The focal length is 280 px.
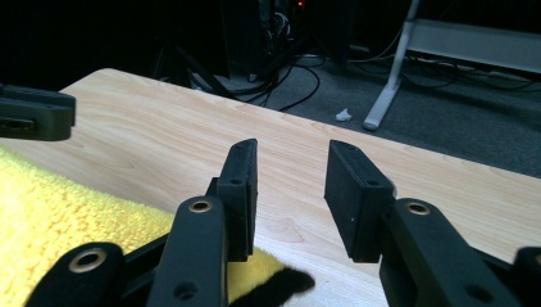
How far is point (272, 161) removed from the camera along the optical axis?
0.341 metres

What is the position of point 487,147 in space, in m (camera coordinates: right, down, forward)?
(0.928, -0.027, 1.181)

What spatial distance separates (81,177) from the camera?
1.124ft

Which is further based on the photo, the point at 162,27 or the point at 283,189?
the point at 162,27

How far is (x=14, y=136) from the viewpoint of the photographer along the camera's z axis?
16.8cm

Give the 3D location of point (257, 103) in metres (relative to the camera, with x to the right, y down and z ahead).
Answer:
(-0.073, -0.271, 1.515)

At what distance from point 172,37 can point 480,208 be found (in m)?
1.402

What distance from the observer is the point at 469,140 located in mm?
1213

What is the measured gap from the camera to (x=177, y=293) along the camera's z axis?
0.158 ft

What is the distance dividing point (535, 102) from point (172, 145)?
176.5 cm

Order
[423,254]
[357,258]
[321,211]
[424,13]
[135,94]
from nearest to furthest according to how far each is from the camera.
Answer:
[423,254] < [357,258] < [321,211] < [135,94] < [424,13]

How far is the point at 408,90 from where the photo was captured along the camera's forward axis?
1.518 meters

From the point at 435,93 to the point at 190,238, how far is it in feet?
5.628

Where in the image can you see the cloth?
[69,217]

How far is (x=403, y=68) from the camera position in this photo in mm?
1677

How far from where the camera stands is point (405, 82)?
5.138 ft

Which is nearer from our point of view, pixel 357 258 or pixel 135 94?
pixel 357 258

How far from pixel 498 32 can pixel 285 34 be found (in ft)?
3.356
